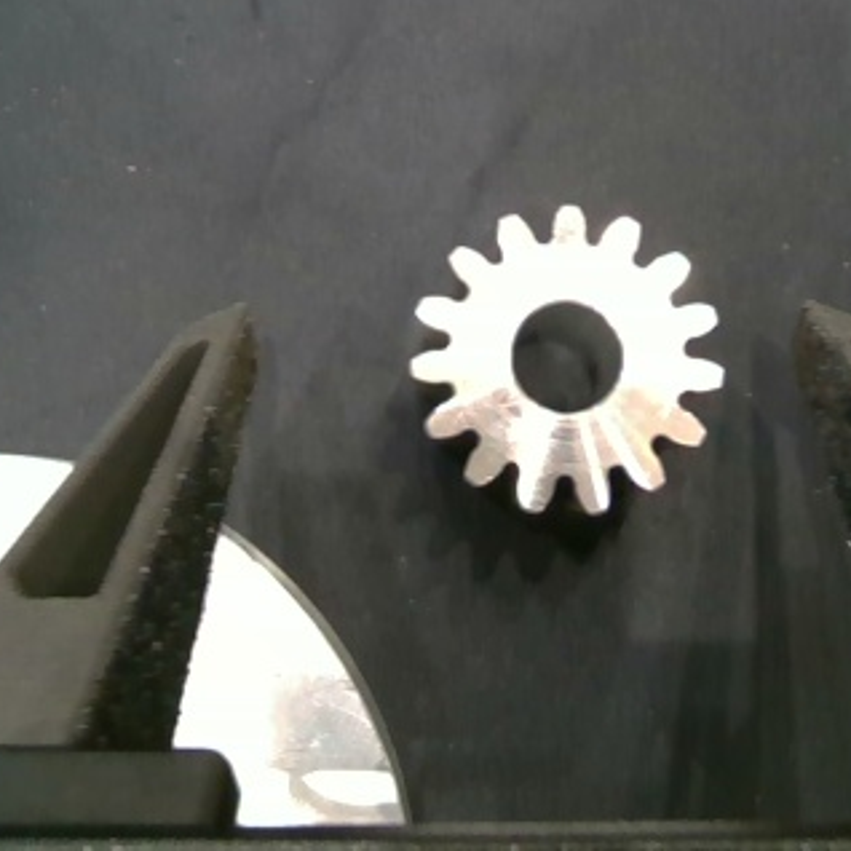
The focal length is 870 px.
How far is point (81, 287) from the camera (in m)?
0.144
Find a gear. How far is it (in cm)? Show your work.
Location: (565, 274)
Edges: (416, 359), (702, 359)
Span in pixels = 702 − 416 = 286 px
Actual span ≈ 4.0 cm
Distance from the camera = focal length × actual span / span in pixels = 870 × 4.0 / 286 = 12.2 cm
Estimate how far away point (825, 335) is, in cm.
11.4
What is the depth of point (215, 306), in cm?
14.3
